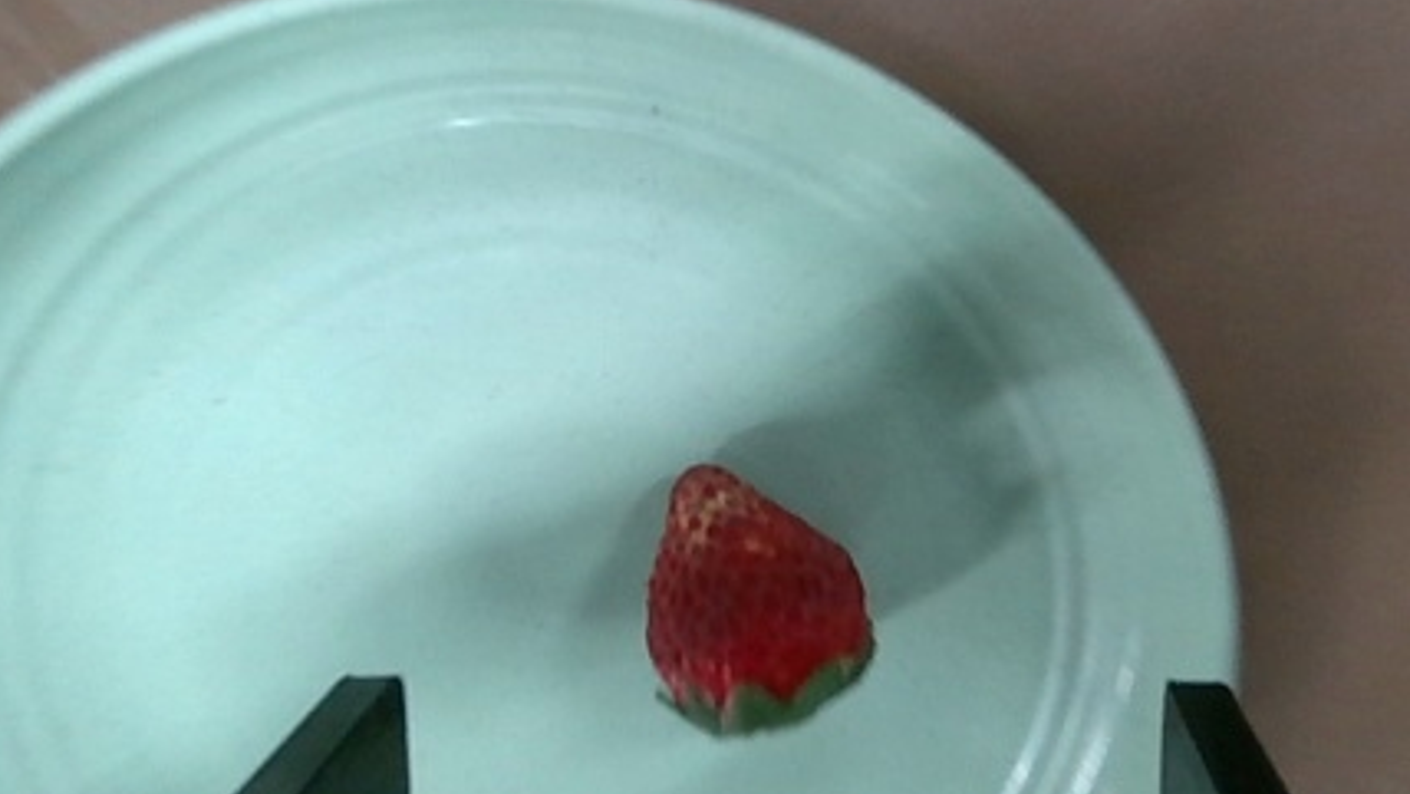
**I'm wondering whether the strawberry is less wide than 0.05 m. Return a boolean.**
True

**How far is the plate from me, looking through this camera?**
0.181 m.

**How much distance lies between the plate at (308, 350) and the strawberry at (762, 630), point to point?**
0.076 m.

